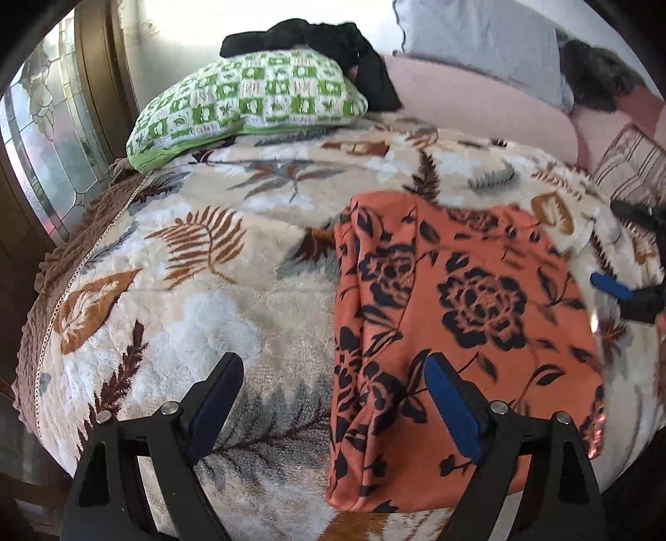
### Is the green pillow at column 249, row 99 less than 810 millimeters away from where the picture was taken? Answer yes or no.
Yes

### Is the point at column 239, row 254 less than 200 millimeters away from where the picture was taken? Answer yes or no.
No

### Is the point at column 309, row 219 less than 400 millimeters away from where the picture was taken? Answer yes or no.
Yes

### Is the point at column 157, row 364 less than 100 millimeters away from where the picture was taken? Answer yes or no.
No

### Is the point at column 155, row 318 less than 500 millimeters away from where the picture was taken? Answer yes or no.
Yes

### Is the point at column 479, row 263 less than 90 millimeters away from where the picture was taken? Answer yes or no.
No

